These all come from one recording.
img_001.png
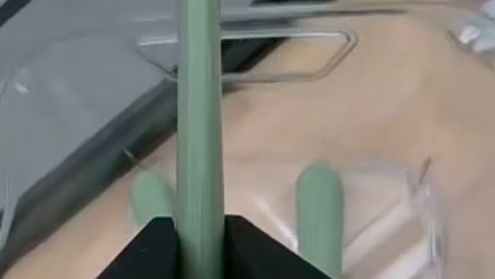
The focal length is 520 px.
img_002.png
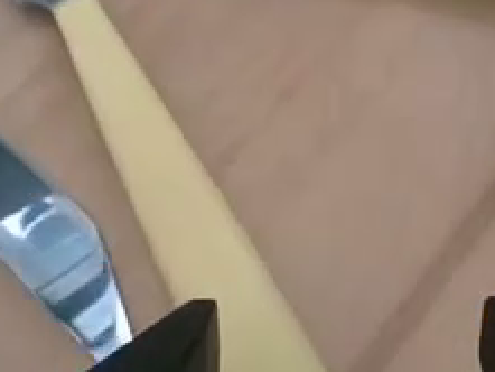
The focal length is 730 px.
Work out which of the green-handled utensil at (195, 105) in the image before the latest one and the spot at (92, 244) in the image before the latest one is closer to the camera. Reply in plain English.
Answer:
Should be the green-handled utensil at (195, 105) in the image before the latest one.
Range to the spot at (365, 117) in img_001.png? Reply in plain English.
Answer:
About 26.4 centimetres.
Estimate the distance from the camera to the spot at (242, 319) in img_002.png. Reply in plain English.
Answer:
13.3 centimetres, roughly.
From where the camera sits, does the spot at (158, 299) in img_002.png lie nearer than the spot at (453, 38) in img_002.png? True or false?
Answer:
True
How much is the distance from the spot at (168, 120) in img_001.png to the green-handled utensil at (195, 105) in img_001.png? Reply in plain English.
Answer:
Close to 17.8 centimetres.
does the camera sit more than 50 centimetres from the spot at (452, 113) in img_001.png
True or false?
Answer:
False
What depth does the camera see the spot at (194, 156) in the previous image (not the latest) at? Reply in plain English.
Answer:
10.0 centimetres, roughly.
